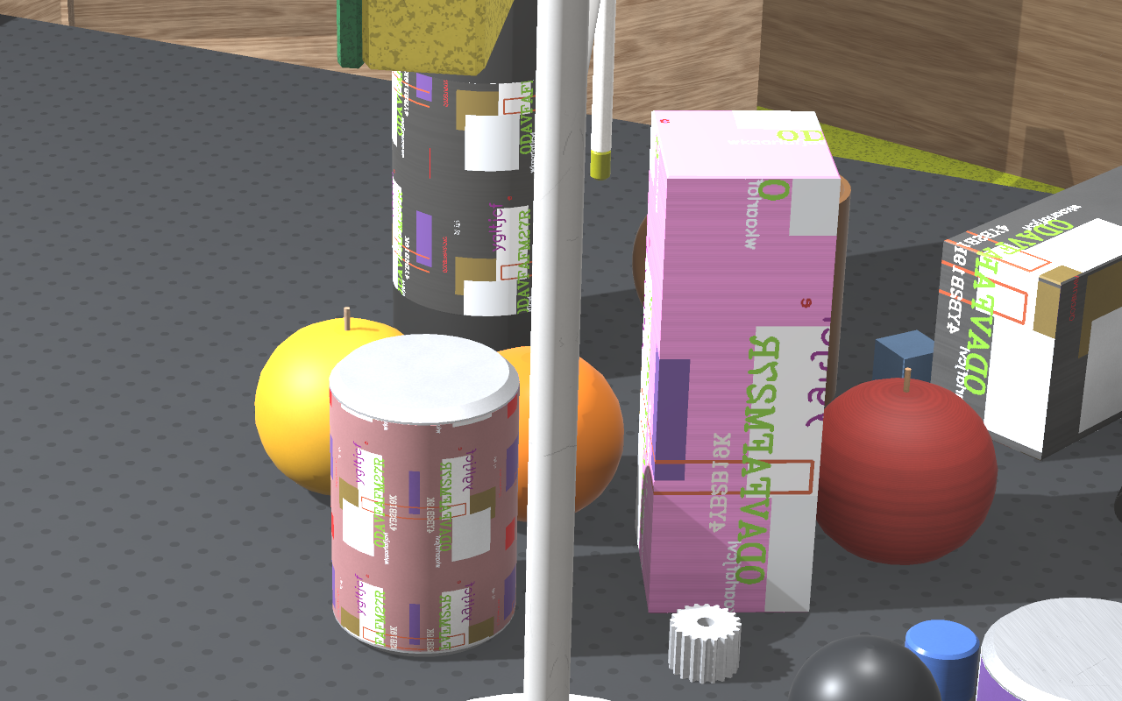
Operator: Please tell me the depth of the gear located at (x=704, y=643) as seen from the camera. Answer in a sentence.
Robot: Its depth is about 41.0 in.
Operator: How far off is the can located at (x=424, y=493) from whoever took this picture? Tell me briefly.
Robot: Roughly 40.4 in.
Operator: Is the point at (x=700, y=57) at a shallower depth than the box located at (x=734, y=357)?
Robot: no
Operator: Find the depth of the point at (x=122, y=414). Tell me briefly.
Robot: Maybe 49.0 in.
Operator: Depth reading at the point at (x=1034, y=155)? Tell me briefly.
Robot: Roughly 152.5 in from the viewpoint.
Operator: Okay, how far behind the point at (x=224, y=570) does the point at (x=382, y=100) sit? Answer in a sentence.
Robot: The gap is 20.0 in.
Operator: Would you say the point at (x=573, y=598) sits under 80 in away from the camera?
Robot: yes
